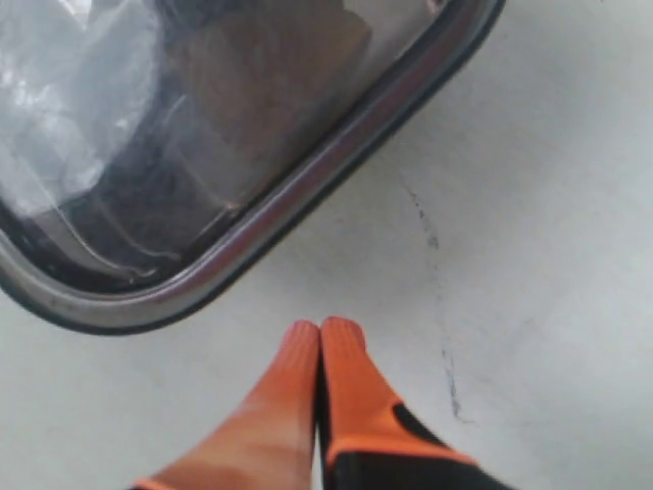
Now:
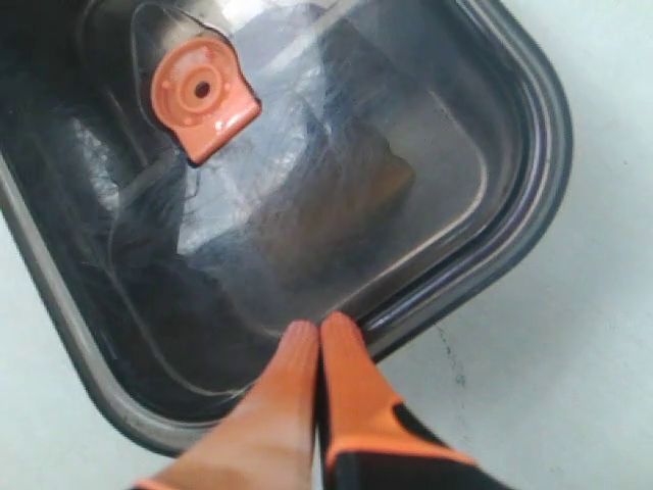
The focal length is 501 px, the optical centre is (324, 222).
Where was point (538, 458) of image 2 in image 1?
[509, 311]
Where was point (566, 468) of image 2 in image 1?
[537, 317]
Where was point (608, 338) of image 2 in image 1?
[580, 187]
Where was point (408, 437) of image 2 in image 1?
on the gripper
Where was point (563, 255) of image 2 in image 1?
[537, 106]
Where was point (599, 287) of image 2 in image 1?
[572, 136]
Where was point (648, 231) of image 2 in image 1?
[624, 73]
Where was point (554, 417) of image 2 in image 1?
[525, 269]
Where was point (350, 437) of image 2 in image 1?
on the gripper
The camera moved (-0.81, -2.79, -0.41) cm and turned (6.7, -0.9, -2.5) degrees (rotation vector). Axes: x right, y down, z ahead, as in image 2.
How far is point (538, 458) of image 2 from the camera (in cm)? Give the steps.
Match in image 1: (509, 311)
Lens distortion: small
Without the rotation = (509, 311) rotated by (-6.7, 0.9, 2.5) degrees = (518, 382)
Shift in y = 382 - 458 = -76 px
Pixels from centre = 382 - 222 = 160 px
Depth = (focal length · move down - pixels from centre · move ahead) / shift = (501 · (-2.79) - 160 · (-0.41)) / (-76) = (-1397.79 - (-65.6)) / (-76) = -1332.19 / (-76) = 17.5 cm
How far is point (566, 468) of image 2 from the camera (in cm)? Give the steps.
Match in image 1: (537, 317)
Lens distortion: small
Without the rotation = (537, 317) rotated by (-6.7, 0.9, 2.5) degrees = (547, 390)
Shift in y = 390 - 468 = -78 px
Pixels from centre = 390 - 222 = 168 px
Depth = (focal length · move down - pixels from centre · move ahead) / shift = (501 · (-2.79) - 168 · (-0.41)) / (-78) = (-1397.79 - (-68.88)) / (-78) = -1328.91 / (-78) = 17.0 cm
